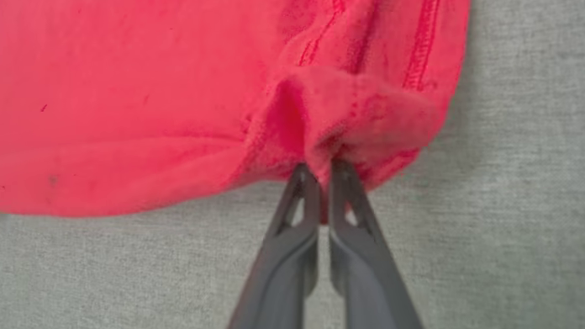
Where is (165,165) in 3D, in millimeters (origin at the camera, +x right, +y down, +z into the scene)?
(-60, 0, 197)

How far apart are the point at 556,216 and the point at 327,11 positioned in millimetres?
119

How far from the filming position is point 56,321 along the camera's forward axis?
0.765 feet

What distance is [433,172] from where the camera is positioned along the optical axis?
0.15 meters

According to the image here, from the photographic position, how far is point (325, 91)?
0.303ft

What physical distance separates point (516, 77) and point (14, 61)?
12.22 inches

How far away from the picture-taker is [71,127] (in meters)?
0.24

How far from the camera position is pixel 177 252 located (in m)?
0.20

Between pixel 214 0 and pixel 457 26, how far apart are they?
12.4cm

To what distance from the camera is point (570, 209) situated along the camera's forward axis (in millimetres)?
130

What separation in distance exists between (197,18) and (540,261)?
0.19 meters

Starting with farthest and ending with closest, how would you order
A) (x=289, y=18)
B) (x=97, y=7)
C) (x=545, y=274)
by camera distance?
(x=97, y=7)
(x=289, y=18)
(x=545, y=274)

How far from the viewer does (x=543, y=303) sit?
0.13 meters

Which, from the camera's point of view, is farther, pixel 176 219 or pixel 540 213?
pixel 176 219

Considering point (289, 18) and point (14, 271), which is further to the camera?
point (14, 271)

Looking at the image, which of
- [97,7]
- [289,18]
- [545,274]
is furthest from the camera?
[97,7]

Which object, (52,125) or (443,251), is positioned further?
(52,125)

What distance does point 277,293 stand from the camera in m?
0.07

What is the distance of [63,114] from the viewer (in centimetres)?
24.5

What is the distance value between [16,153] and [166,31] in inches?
4.48

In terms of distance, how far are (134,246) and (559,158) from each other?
0.19 meters

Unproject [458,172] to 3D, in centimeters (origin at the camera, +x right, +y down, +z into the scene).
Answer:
(6.0, 0.3, 14.6)

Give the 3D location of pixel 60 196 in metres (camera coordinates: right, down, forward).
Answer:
(-0.121, 0.017, 0.223)
